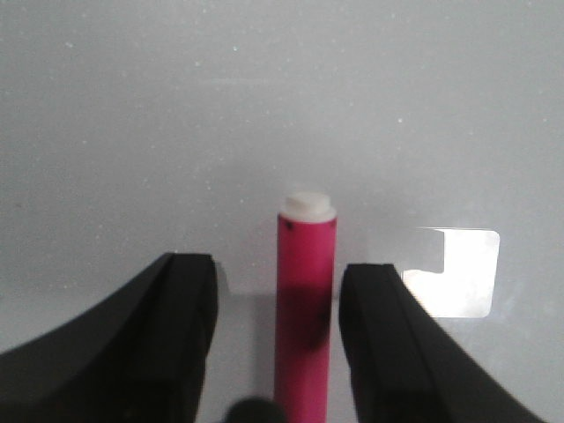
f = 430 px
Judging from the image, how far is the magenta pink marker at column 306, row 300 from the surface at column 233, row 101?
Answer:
Approx. 5.6 cm
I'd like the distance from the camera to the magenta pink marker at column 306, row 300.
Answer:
Approx. 11.2 cm
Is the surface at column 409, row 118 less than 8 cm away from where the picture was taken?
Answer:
Nope
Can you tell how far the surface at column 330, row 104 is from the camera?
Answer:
Approx. 11.6 cm
